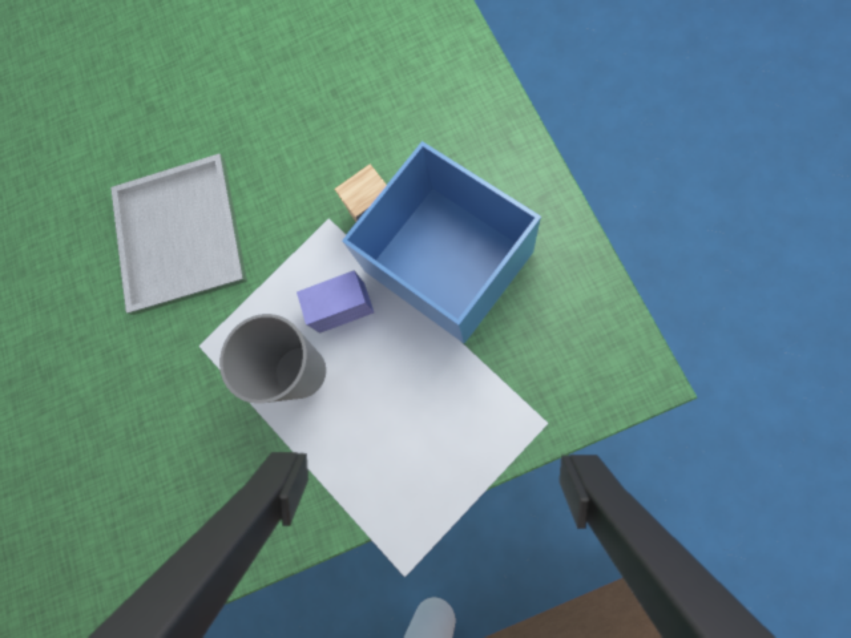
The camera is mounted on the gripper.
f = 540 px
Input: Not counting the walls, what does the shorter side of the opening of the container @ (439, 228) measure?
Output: 4.5 inches
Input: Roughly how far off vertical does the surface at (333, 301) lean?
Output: 90°
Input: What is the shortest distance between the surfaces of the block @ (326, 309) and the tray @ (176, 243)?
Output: 3.1 inches
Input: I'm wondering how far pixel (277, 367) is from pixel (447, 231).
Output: 9.1 inches
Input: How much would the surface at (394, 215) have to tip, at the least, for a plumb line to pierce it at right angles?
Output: 90°
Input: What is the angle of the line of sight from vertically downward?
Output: 15°
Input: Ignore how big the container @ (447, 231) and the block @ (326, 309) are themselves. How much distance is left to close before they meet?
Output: 0.4 inches
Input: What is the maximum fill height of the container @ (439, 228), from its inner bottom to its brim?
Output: 3.5 inches
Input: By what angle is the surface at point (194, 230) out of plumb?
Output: 90°
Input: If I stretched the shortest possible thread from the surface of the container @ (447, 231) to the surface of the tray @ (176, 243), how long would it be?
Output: 5.3 inches
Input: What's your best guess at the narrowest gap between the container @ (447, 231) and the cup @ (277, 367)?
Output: 3.4 inches
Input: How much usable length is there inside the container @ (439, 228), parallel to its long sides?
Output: 5.0 inches
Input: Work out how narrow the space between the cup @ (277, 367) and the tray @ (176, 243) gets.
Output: 3.6 inches
